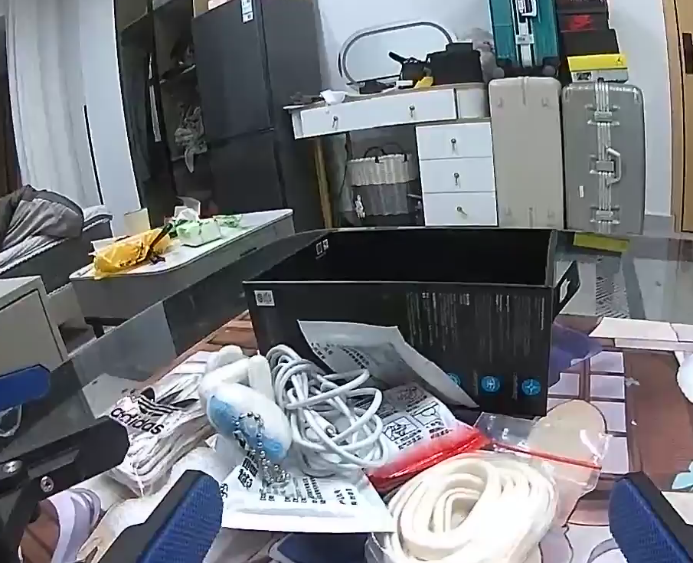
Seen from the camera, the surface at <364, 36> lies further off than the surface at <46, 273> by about 73.3 centimetres.
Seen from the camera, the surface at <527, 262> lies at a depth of 31.3 centimetres.
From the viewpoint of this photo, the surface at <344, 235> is 36.3 centimetres away.
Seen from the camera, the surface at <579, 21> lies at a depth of 162.7 centimetres.
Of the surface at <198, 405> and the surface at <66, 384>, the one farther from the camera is the surface at <66, 384>.
